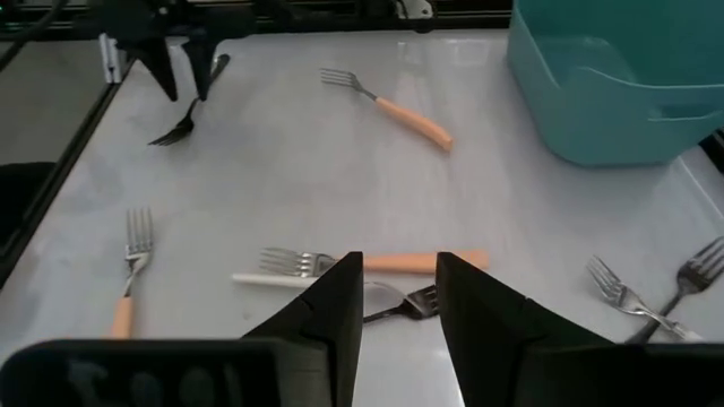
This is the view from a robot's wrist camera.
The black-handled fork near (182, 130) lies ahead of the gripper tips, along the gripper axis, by 13.6 inches.
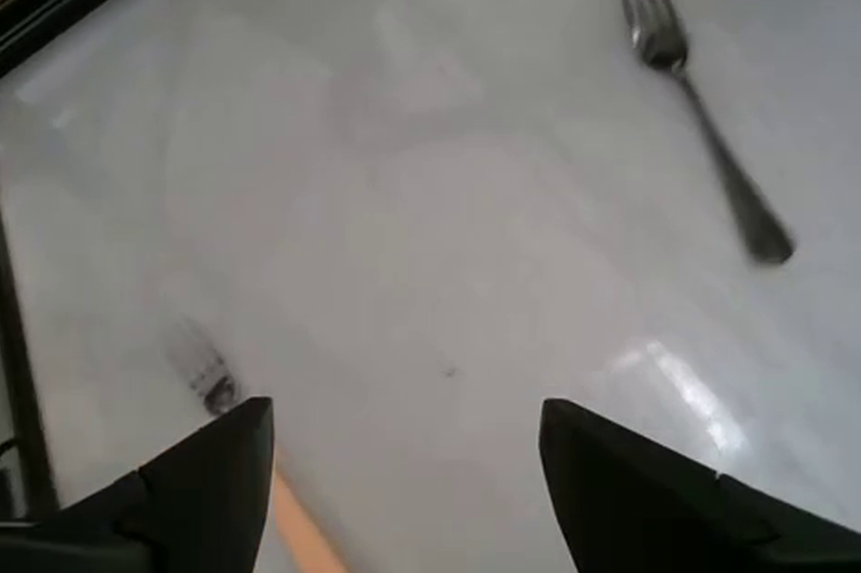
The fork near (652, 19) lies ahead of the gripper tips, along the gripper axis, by 10.1 inches.
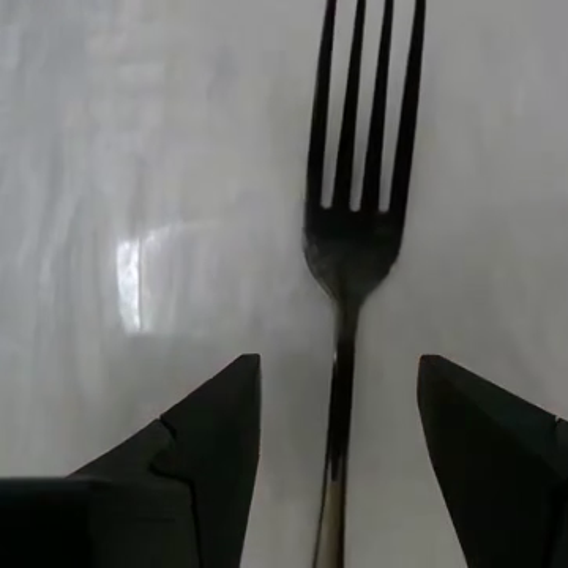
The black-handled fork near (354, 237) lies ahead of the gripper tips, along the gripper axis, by 2.4 inches.
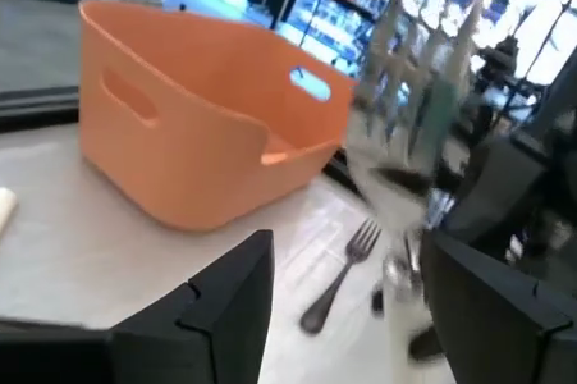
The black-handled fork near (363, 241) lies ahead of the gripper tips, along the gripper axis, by 11.4 inches.
